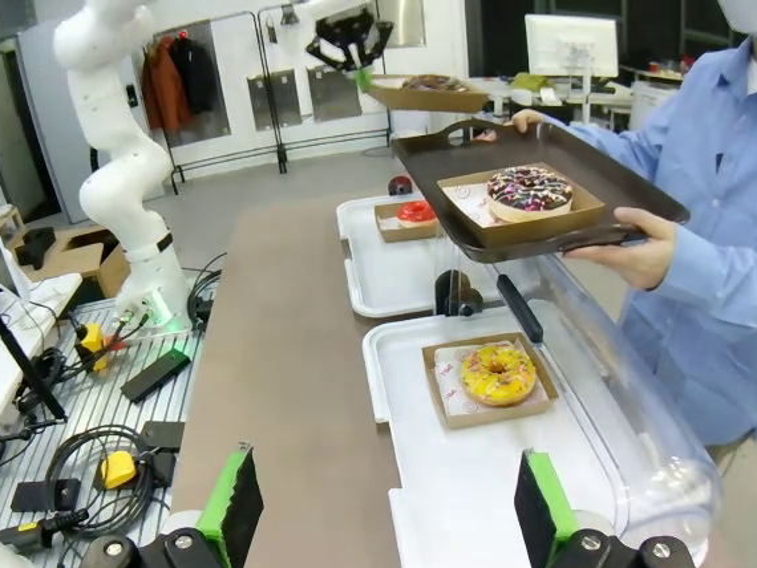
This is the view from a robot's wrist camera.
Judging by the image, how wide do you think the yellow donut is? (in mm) Around 94 mm
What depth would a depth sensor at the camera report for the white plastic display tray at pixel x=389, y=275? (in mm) Around 840 mm
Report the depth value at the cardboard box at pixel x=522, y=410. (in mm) Around 548 mm
